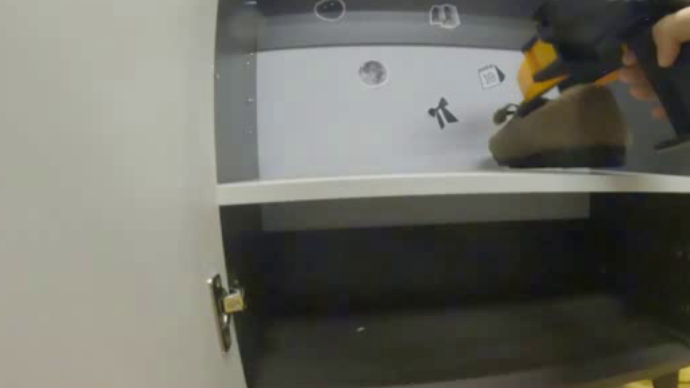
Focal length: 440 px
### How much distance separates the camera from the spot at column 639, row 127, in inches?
Approximately 18.7 in

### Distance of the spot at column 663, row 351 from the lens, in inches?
Approximately 12.8 in

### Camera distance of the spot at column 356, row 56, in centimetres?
Approximately 59.9 cm

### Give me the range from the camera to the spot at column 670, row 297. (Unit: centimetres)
Approximately 38.5 cm

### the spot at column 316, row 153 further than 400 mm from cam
Yes

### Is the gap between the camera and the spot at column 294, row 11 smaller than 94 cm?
Yes

